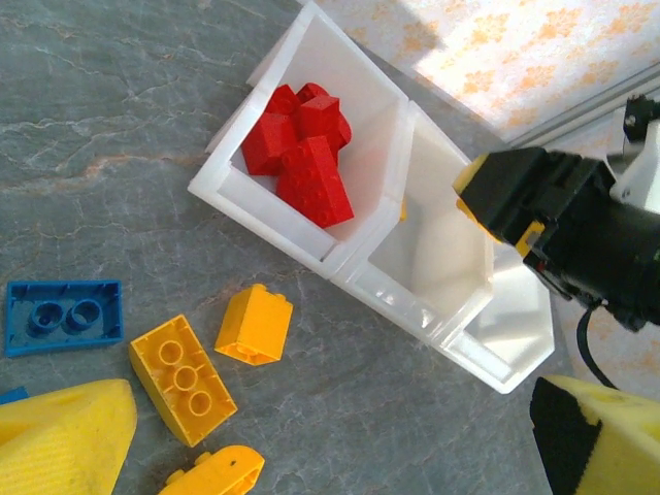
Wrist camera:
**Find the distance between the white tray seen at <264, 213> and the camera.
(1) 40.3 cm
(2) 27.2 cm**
2

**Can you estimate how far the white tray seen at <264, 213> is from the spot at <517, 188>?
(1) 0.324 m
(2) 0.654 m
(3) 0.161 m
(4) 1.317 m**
3

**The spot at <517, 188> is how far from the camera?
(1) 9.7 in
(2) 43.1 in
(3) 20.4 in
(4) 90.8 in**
1

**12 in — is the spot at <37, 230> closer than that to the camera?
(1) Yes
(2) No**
1

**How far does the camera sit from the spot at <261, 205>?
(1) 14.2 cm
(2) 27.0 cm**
2

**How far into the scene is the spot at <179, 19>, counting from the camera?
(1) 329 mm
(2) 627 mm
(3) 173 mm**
1

